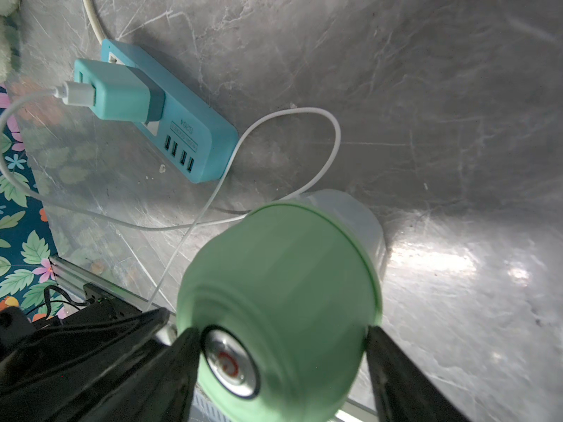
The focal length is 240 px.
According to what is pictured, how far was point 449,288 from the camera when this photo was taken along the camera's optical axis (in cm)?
14.6

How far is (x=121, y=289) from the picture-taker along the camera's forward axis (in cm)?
40.7

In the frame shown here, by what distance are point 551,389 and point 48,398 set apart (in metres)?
0.26

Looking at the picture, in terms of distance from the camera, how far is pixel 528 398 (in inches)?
5.52

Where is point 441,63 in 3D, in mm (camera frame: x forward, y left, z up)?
(121, -82, 71)

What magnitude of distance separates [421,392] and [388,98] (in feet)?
0.43

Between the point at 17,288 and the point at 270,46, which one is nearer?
the point at 270,46

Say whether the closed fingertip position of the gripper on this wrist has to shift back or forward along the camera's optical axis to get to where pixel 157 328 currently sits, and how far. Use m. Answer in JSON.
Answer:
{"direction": "forward", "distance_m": 0.052}

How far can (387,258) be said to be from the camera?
0.527 ft

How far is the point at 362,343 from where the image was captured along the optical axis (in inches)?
3.74

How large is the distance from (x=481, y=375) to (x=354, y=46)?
20.1 cm

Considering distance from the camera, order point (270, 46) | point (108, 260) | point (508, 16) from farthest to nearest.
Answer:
point (108, 260) > point (270, 46) > point (508, 16)

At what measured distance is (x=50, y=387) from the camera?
12.0 centimetres

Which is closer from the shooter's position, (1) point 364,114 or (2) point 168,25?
(1) point 364,114

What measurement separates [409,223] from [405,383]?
0.10 metres

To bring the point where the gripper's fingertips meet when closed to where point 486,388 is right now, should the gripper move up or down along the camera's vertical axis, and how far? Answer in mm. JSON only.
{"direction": "down", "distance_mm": 54}

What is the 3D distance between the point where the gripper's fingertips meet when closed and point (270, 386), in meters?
0.02

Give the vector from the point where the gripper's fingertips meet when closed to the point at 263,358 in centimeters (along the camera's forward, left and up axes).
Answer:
(-1.7, 0.5, 0.3)

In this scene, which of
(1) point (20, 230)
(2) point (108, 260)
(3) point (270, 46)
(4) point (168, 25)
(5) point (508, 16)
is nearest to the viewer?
(5) point (508, 16)

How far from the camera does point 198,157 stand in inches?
7.44

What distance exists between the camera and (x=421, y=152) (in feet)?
0.45

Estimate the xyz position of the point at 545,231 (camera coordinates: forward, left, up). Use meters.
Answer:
(0.118, -0.129, -0.009)

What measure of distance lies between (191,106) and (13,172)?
2.114ft

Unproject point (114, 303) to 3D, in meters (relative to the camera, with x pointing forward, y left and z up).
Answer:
(0.415, 0.296, -0.153)

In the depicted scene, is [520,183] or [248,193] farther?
[248,193]

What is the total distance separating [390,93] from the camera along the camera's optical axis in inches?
5.36

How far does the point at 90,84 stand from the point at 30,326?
15.4cm
